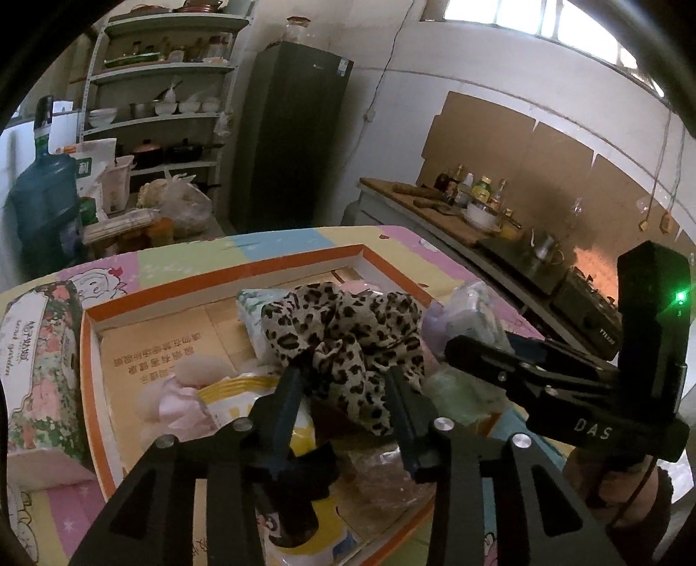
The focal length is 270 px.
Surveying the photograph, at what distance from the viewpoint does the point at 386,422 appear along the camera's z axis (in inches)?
4.68

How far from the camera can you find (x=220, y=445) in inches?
2.57

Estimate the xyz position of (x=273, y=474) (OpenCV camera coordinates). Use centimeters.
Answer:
(-2.1, 4.9, 6.4)

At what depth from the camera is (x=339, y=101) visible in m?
1.44

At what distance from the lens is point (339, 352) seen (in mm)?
131

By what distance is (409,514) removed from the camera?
118mm

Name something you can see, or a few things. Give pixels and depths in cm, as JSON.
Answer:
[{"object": "shallow orange-rimmed box", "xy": [219, 279], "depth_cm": 20.9}, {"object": "crumpled leopard-print cloth", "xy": [342, 335], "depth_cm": 13.9}]

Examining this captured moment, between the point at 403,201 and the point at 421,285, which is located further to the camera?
the point at 403,201

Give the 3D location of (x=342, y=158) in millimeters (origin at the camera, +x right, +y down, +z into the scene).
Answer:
(-25, -1123, 1852)

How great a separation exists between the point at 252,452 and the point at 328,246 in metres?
0.32

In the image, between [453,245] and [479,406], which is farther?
[453,245]

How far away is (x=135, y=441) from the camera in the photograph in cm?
10.8

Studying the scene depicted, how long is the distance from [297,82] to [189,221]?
3.939 ft

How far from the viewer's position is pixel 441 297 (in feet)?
1.08

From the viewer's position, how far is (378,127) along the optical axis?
1542 mm

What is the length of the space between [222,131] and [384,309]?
1760 mm

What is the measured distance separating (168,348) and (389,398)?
0.16 metres

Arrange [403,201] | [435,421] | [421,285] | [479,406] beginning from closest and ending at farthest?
[435,421] → [479,406] → [421,285] → [403,201]
